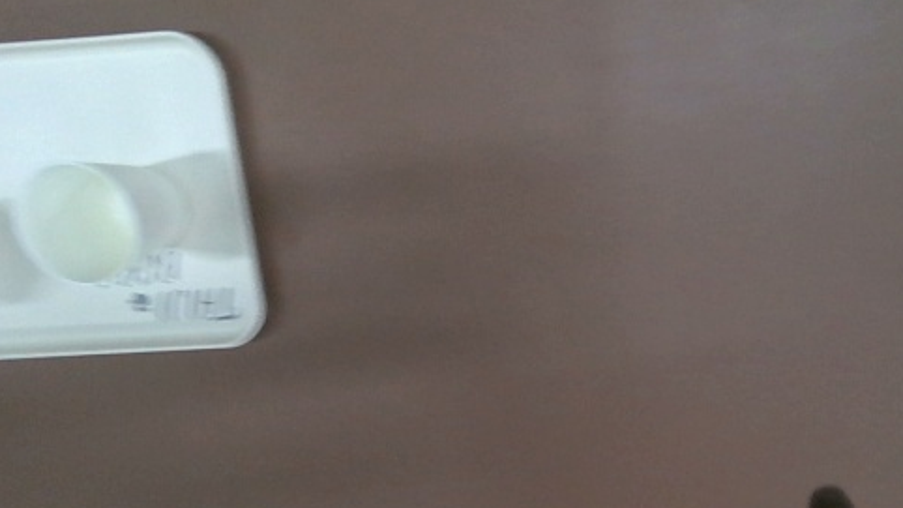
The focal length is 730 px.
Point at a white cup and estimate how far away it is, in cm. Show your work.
Location: (92, 220)
Endpoints: (101, 164), (101, 280)
Size in pixels = 280 − 164 = 116 px
True size ≈ 7.4 cm
Depth = focal length × true size ÷ size in pixels = 730 × 7.4 ÷ 116 = 46.6 cm
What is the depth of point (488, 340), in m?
0.54
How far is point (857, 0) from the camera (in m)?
0.46
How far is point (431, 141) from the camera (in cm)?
49.9
